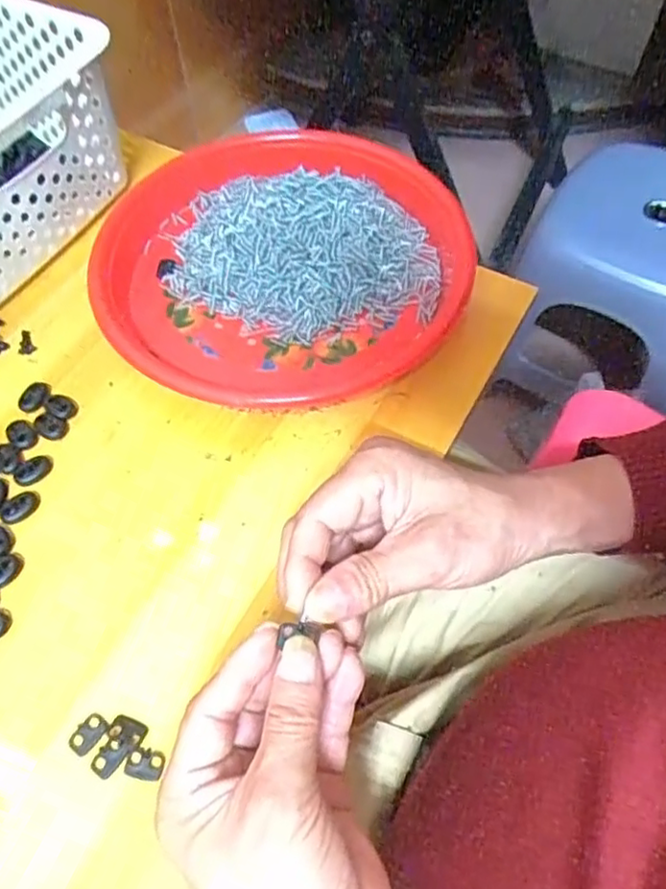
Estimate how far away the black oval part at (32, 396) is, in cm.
40.5
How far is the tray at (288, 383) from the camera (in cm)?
44.5
